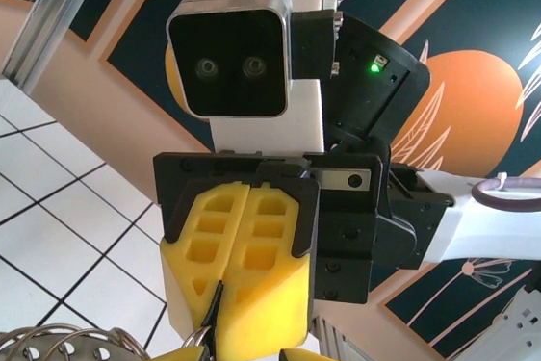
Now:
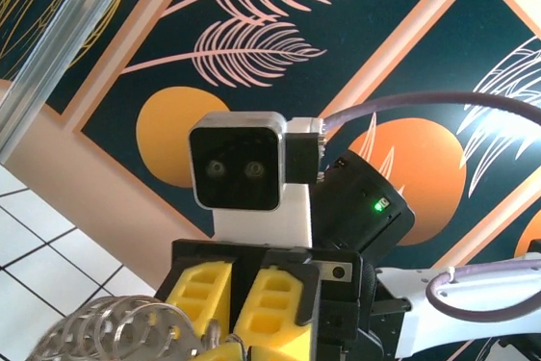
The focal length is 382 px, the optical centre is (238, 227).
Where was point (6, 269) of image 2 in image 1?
[41, 203]
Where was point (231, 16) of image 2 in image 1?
out of view
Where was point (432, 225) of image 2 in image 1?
[476, 171]
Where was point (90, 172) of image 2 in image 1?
[117, 105]
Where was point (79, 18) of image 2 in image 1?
out of view
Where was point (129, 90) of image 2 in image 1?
[156, 16]
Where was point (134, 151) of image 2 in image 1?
[163, 83]
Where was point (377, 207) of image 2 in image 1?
moved
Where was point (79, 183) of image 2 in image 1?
[106, 117]
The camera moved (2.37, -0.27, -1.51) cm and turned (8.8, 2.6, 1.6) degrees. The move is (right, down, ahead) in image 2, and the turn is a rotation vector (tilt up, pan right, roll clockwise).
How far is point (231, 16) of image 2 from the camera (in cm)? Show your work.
Match in image 1: out of view, so can't triangulate
Depth by eye ≈ 62.4 cm
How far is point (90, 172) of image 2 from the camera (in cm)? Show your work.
Match in image 1: (117, 105)
Lens distortion: small
Corrected for the turn = (117, 105) rotated by (-8.8, -2.6, -1.6) degrees = (100, 169)
Parallax in x = 100 - 90 = 10 px
Pixels from centre = 100 - 238 = -138 px
Depth = (focal length × move right - pixels from centre × move ahead) / parallax = (382 × 2.37 - (-138) × (-1.51)) / 10 = (905.34 - 208.38) / 10 = 696.96 / 10 = 69.7 cm
